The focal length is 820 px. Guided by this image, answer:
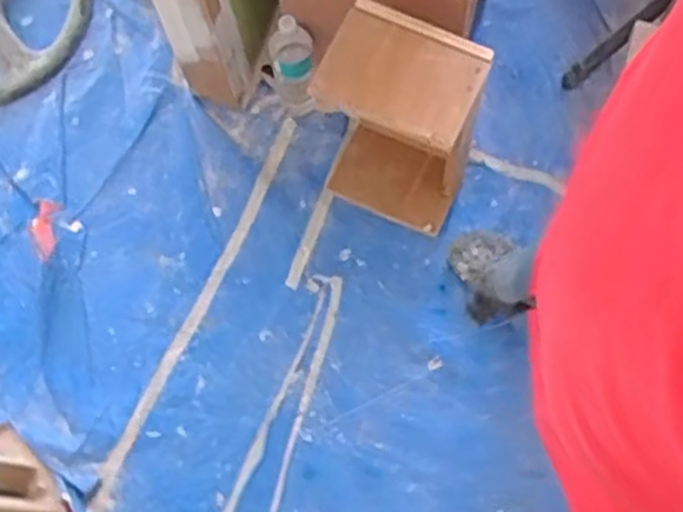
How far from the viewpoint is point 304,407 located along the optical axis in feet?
4.69

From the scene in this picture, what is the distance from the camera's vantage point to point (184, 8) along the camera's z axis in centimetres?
130.7

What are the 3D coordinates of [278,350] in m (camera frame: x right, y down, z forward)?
(-0.112, 0.169, 1.468)

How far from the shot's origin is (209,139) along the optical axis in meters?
1.61

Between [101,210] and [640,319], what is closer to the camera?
[640,319]

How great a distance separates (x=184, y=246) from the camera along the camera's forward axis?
1.54 meters

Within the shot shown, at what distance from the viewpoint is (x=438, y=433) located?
4.613 ft

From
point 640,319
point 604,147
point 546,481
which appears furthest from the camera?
point 546,481

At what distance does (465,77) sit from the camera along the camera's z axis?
1200 millimetres

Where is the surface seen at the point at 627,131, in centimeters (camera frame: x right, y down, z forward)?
(12.6, -5.5, 35.7)

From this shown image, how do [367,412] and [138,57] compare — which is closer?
[367,412]

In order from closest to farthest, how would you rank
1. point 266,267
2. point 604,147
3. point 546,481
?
point 604,147, point 546,481, point 266,267

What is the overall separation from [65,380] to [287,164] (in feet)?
1.86

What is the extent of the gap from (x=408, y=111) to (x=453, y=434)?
1.867 feet

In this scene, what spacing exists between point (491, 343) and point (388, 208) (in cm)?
32.5

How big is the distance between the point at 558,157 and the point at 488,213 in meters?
0.18

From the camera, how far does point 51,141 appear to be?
1585 millimetres

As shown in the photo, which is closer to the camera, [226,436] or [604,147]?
[604,147]

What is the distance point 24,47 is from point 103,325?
0.58m

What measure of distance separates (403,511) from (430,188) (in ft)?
1.93

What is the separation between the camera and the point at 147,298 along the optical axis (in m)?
1.50

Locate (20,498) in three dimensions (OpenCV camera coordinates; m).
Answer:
(-0.525, 0.398, 1.356)

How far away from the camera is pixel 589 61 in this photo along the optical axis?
5.201ft
